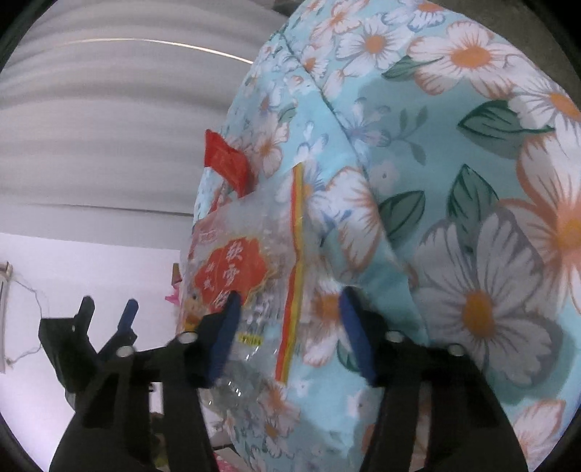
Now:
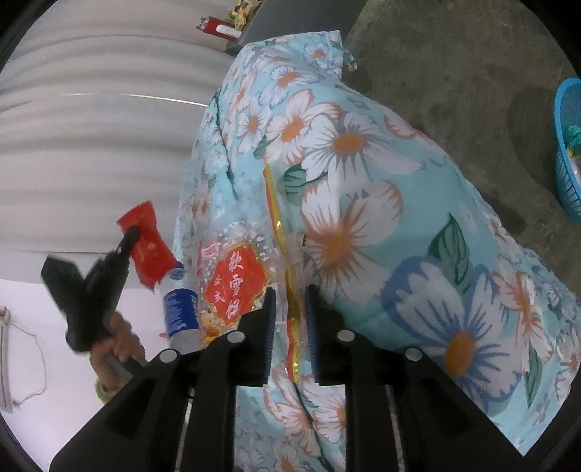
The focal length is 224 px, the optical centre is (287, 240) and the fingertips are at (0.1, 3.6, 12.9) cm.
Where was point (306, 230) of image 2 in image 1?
[529, 199]
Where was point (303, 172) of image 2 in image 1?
[512, 115]
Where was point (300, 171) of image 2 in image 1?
[507, 112]
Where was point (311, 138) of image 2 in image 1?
[518, 76]
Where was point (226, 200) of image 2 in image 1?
[324, 133]
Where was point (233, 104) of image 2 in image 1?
[323, 28]
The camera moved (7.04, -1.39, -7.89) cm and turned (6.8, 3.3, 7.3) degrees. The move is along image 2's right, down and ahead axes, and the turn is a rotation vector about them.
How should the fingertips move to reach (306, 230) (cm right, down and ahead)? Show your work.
Match in image 1: (529, 199)
Lens distortion: too large to triangulate
Depth by eye: about 12.4 cm
Right of the camera = (x - centre x) * depth / focal length = (306 - 287) * 12.4 / 224 = 1.1 cm
Down from the camera = (y - centre y) * depth / focal length = (230 - 240) * 12.4 / 224 = -0.6 cm
Offset = (right, down, depth) - fingertips = (1.1, -0.6, 12.4) - (0.1, 3.6, 12.9) = (1.0, -4.2, -0.5) cm
If I closed now, would that point be between the fingertips? no
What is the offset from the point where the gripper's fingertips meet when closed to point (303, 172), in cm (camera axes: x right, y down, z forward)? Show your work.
Match in image 1: (512, 115)
Lens distortion: too large to triangulate
Depth by eye: about 12.9 cm
Right of the camera = (x - centre x) * depth / focal length = (303 - 287) * 12.9 / 224 = 0.9 cm
Down from the camera = (y - centre y) * depth / focal length = (172 - 240) * 12.9 / 224 = -3.9 cm
Offset = (right, down, depth) - fingertips = (0.9, -3.9, 12.9) - (0.1, 3.6, 12.9) = (0.8, -7.5, 0.0) cm
If I closed now, would that point be between the fingertips? no
